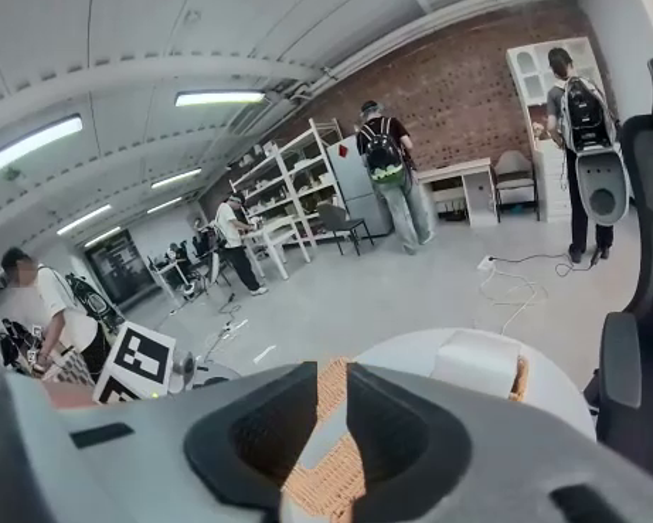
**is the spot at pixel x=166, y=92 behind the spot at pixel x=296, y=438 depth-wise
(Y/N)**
Y

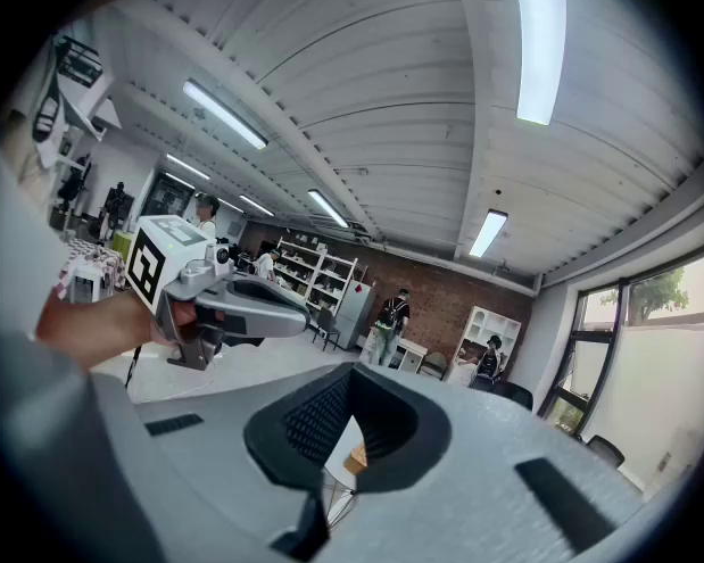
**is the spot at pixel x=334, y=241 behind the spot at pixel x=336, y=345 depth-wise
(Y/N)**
Y

